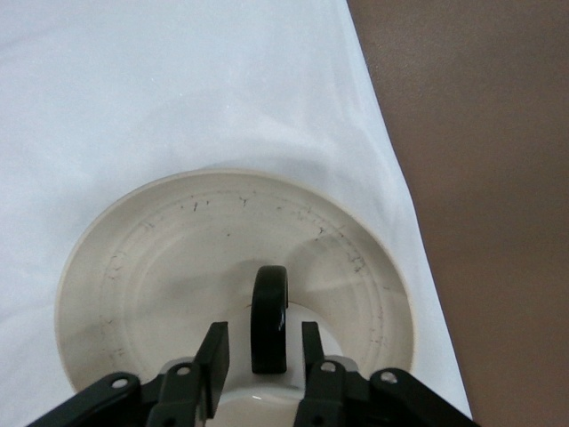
- Give the 3D distance separating point [186, 187] and point [300, 99]. Roughly is fine.
- 0.09 m
- Kindly provide the distance between point [253, 160] and point [100, 123]. Roughly is fine.
- 0.10 m
- Can you tell how far point [100, 123] is from the camera? Roughly is fine.
- 0.21 m
- From this vantage point, how far off is point [367, 32]? Roughly is fine.
- 0.20 m
- Along the viewing direction, how far away is point [120, 269]? Roughly is fine.
- 0.23 m
- Based on this photo, what's the distance between point [120, 269] and point [416, 125]? Roughly is fine.
- 0.21 m
- distance from camera to point [186, 187]? Roughly is fine.
- 0.21 m
